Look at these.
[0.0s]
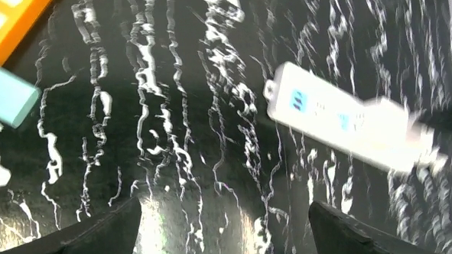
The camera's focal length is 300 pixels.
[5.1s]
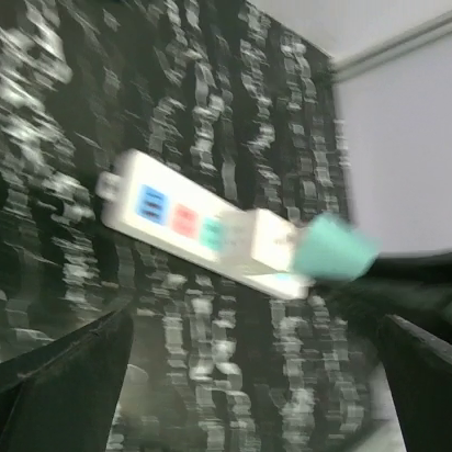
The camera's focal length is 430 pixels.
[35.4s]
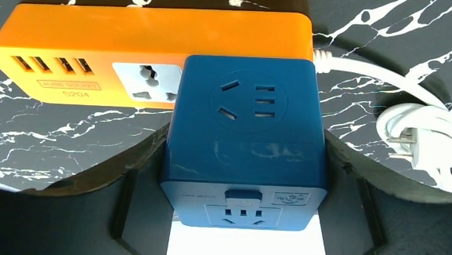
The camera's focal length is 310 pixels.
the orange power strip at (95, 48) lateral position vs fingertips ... 7.0 cm to the left
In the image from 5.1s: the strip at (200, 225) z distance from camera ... 47.2 cm
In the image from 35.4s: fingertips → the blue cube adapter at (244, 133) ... 3.7 cm
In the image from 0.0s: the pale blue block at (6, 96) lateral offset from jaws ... 20.7 cm to the left
